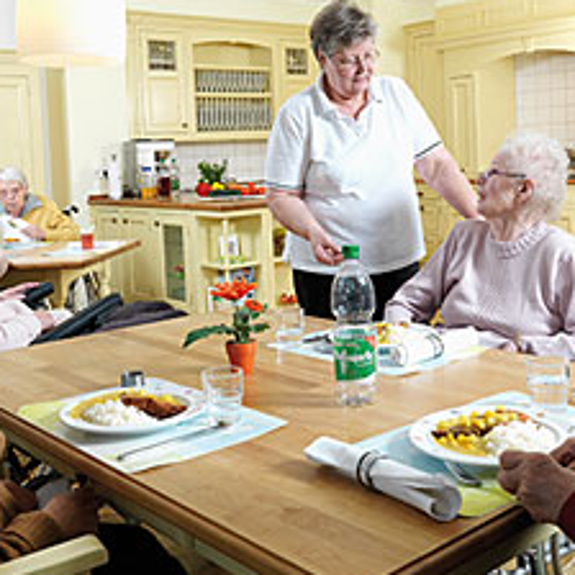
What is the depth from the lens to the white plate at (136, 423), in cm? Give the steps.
Edge pixels: (65, 425), (203, 394)
True size across the view ≈ 26.3 cm
Size in the image = √((203 − 65)² + (425 − 394)²) = 141 px
Focal length ≈ 810 px
Depth = focal length × true size / size in the image = 810 × 26.3 / 141 = 151.1 cm
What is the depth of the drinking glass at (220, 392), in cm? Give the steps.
Edge pixels: (224, 366), (224, 426)
True size across the view ≈ 11.1 cm
Size in the image = 426 − 366 = 60 px
Depth = focal length × true size / size in the image = 810 × 11.1 / 60 = 149.8 cm
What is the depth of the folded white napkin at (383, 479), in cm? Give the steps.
Edge pixels: (313, 441), (461, 510)
True size across the view ≈ 23.0 cm
Size in the image = √((461 − 313)² + (510 − 441)²) = 163 px
Depth = focal length × true size / size in the image = 810 × 23.0 / 163 = 114.3 cm
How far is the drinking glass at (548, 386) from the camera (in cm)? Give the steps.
Edge pixels: (548, 356), (548, 409)
True size across the view ≈ 9.6 cm
Size in the image = 409 − 356 = 53 px
Depth = focal length × true size / size in the image = 810 × 9.6 / 53 = 146.7 cm
